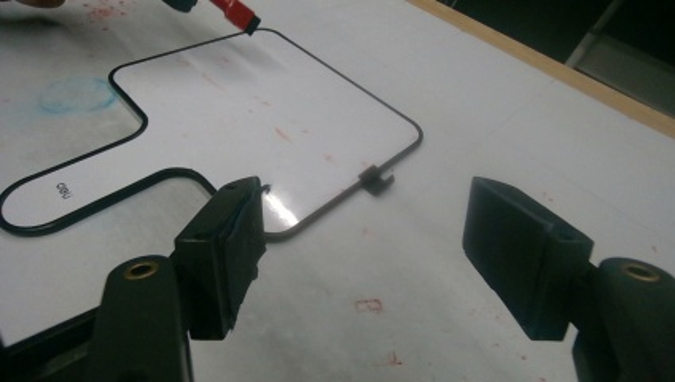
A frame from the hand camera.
Tell me: the spot at column 333, row 347 or the spot at column 658, row 228, which is nearer the camera? Answer: spot at column 333, row 347
the depth at the spot at column 532, row 140 (inches)? Answer: 11.6
What's the range from the camera to the spot at column 473, row 113 (inches)? Answer: 12.1
Would you say the spot at column 317, row 128 or the spot at column 311, row 296 is farther from the camera? Answer: spot at column 317, row 128
What's the spatial distance between the spot at column 473, row 113 and the spot at column 317, row 128 (inches)? Answer: 5.8
Could you estimate how far the spot at column 440, row 18 is from the camera (inches)? Answer: 17.3
If I drew a straight line from the spot at column 532, row 140 to the spot at column 658, row 228, how long would it be (inches)? Answer: 4.2
